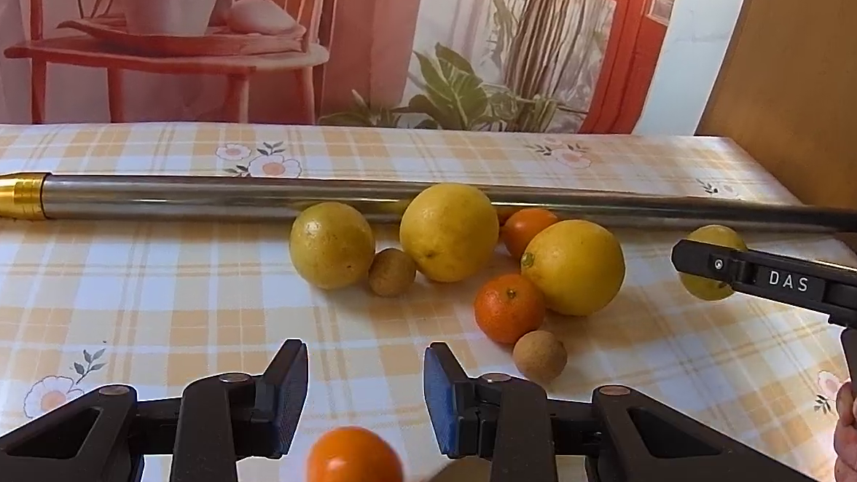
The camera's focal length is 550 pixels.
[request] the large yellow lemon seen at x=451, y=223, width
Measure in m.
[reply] Around 0.05m.
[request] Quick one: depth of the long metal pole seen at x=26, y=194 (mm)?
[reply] Around 296mm.
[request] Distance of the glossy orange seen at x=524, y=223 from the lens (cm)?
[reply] Around 33cm.
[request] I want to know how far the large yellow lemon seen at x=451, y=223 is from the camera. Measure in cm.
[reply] Around 29cm.
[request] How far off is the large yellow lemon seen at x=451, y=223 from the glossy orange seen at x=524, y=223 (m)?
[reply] Around 0.07m.
